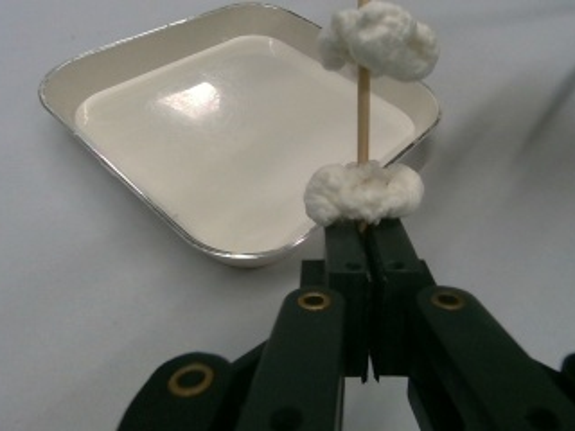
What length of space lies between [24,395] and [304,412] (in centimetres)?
11.1

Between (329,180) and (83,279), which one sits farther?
(83,279)

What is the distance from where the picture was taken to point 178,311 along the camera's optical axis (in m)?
0.14

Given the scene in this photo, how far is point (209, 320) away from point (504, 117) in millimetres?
203

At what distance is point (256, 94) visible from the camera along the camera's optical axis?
21.7 cm

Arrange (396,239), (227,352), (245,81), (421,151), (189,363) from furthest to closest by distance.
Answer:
(245,81), (421,151), (227,352), (396,239), (189,363)

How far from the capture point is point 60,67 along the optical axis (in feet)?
0.62

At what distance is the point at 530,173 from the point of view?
0.639 feet

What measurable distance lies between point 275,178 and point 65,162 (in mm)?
93

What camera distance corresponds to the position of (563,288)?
0.500ft

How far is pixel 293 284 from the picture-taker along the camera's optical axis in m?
0.15

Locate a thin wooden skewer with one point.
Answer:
(363,115)

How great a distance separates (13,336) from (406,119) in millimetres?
196

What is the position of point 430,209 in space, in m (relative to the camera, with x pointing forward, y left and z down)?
(0.175, -0.066, -0.003)

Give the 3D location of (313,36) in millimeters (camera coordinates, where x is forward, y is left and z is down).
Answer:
(237, -16, -109)

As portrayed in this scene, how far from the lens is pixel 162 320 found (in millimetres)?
137

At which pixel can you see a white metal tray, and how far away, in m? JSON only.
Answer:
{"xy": [117, 169], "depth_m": 0.153}

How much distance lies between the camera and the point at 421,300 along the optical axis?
6.8 cm

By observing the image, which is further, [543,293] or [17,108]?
[17,108]
